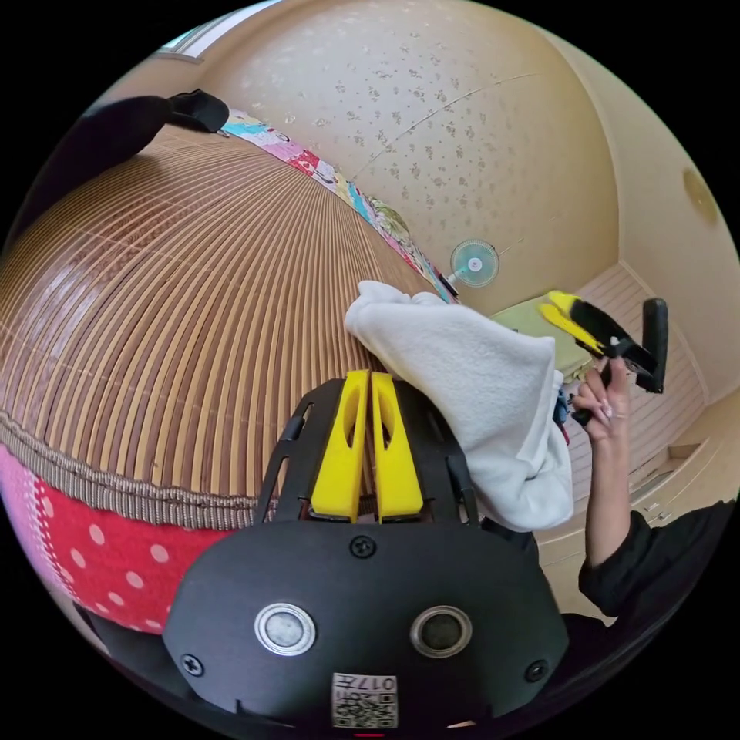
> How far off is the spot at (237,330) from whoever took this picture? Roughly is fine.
About 14 centimeters
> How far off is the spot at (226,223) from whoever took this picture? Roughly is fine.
About 18 centimeters
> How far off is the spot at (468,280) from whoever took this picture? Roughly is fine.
About 167 centimeters
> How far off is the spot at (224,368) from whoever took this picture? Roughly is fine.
About 12 centimeters
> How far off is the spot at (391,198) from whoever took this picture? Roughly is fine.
About 131 centimeters
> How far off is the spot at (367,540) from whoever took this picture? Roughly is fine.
About 5 centimeters
